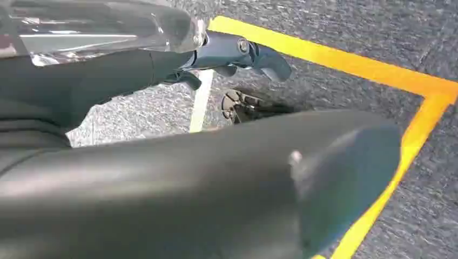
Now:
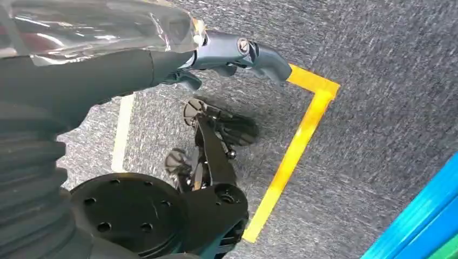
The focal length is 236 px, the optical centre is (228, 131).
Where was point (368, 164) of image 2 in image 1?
out of view
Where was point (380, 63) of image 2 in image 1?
out of view
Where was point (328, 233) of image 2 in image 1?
out of view
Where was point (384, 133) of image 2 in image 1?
out of view
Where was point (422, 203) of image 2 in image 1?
out of view
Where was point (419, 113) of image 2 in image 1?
out of view
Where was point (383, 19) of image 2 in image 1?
out of view
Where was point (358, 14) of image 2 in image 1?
out of view
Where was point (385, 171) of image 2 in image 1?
out of view
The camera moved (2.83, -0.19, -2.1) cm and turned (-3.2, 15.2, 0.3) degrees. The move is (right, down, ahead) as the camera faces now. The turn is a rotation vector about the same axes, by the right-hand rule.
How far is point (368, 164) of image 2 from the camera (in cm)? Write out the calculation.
In image 1: out of view, so can't triangulate
Depth ≈ 39.1 cm
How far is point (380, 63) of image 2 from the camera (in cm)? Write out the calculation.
In image 1: out of view, so can't triangulate
Depth ≈ 34.8 cm
